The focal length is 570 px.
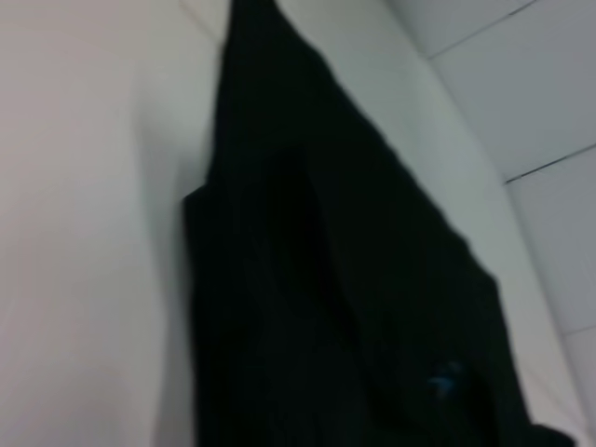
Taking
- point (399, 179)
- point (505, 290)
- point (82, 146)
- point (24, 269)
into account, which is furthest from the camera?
point (505, 290)

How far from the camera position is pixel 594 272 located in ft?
3.348

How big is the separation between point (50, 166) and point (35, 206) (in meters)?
0.020

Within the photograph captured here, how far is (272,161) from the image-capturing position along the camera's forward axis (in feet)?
1.145

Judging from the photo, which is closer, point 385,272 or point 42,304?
point 42,304

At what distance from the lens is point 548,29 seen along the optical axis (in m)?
0.964

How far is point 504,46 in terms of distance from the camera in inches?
38.98

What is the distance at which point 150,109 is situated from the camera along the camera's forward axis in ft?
0.913

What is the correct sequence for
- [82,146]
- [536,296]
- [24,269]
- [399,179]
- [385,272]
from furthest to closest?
[536,296] > [399,179] > [385,272] > [82,146] > [24,269]

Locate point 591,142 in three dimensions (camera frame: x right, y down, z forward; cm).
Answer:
(59.2, -16.8, 113.0)

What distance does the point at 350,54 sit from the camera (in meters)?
0.620

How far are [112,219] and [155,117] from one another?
7.3 cm

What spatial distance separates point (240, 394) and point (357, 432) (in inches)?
3.75

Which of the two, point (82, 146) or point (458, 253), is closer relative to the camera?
point (82, 146)

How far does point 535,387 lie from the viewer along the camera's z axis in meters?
0.715

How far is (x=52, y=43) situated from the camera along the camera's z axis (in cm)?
23.9

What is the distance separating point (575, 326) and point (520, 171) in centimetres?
35.2

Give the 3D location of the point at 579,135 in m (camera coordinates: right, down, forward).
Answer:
(0.563, -0.179, 1.121)

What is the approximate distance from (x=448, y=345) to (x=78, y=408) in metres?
0.369

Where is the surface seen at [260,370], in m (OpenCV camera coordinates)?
(-0.014, 0.064, 0.254)

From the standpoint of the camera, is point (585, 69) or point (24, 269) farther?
point (585, 69)

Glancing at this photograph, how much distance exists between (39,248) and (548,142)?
44.49 inches

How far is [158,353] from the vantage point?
218 mm
